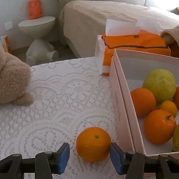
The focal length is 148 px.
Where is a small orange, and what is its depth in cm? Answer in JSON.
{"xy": [93, 143], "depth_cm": 15.5}
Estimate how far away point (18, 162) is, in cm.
8.0
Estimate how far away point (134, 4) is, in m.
1.199
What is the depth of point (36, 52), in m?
1.230
